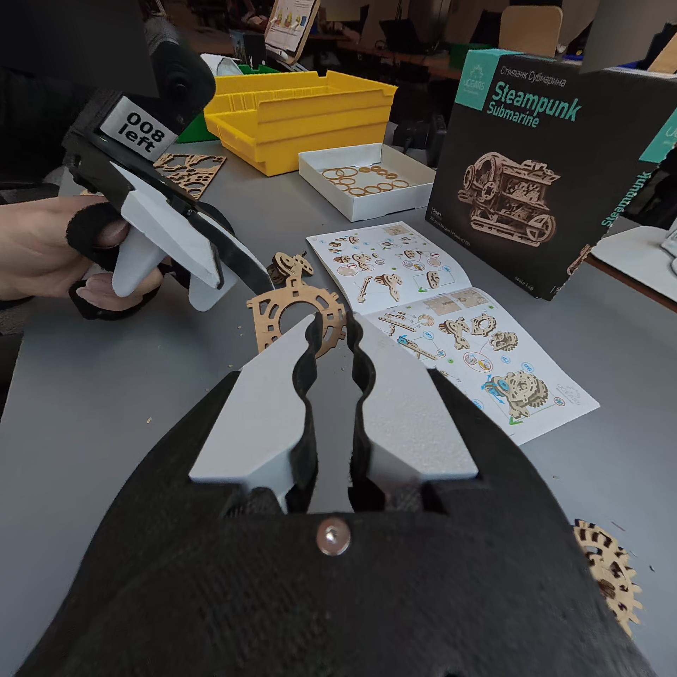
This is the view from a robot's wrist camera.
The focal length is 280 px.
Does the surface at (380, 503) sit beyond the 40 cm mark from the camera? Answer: no
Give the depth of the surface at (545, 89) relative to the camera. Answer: The depth is 23.4 cm.
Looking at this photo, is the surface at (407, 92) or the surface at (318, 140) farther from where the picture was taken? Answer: The surface at (407, 92) is deeper.
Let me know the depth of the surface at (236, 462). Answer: The surface at (236, 462) sits about 6.7 cm away.
